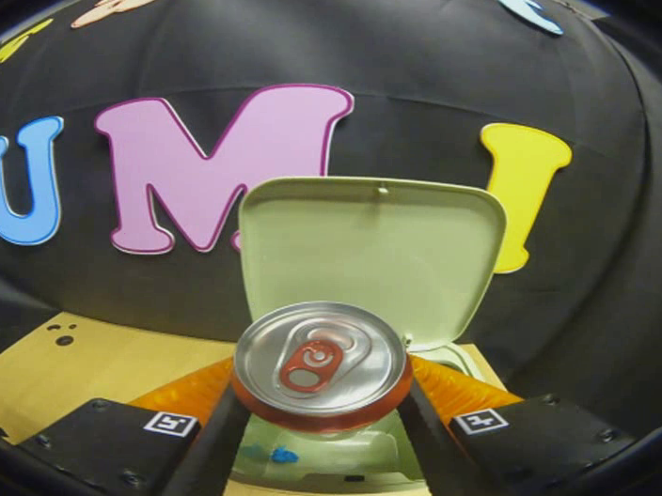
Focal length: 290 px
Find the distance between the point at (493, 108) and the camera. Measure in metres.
Around 0.284 metres.
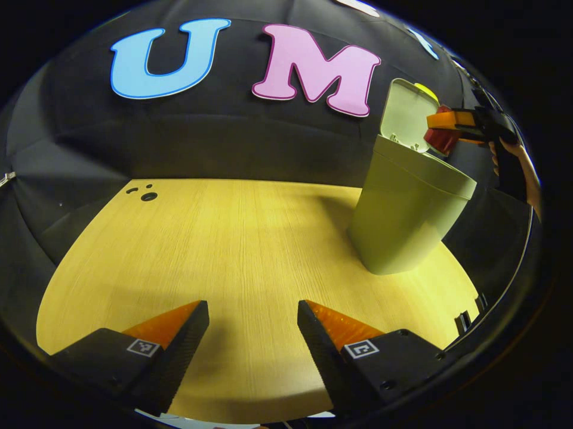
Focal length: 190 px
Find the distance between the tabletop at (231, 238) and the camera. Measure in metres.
Around 0.409 metres.
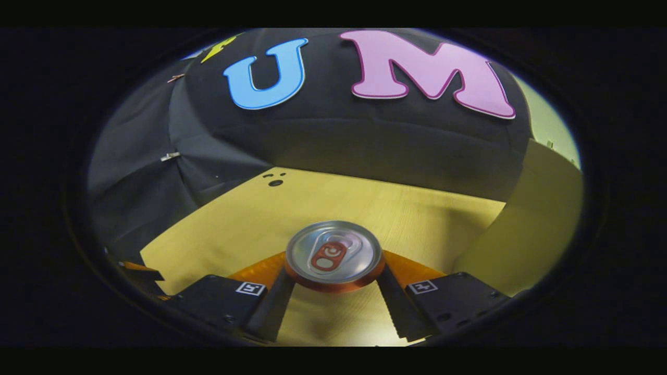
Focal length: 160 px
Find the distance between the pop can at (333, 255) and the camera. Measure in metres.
Around 0.109 metres.
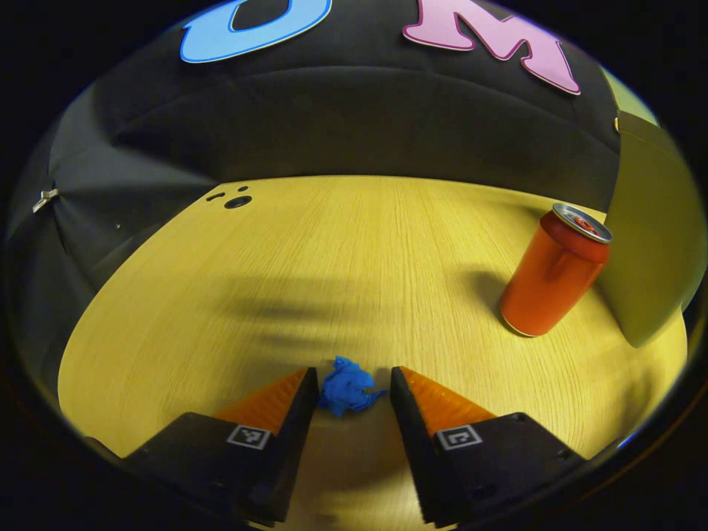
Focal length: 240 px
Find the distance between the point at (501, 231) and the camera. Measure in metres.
Around 0.294 metres.
